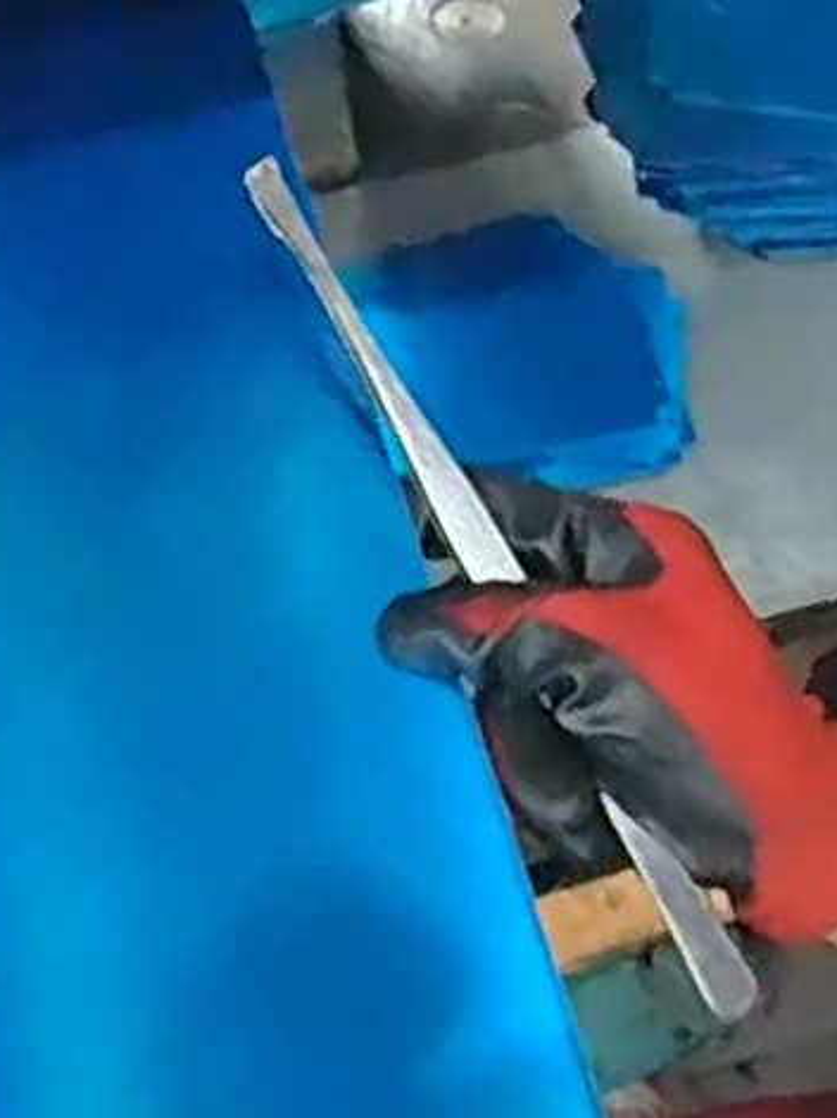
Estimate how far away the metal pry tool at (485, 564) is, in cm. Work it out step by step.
Edges: (260, 159), (742, 1013)
Real size across the line of sight: about 25.3 cm
Apparent size = sqrt((742 - 260)^2 + (1013 - 159)^2) = 981 px
Focal length: about 1540 px
Depth = focal length * real size / apparent size = 1540 * 25.3 / 981 = 39.7 cm
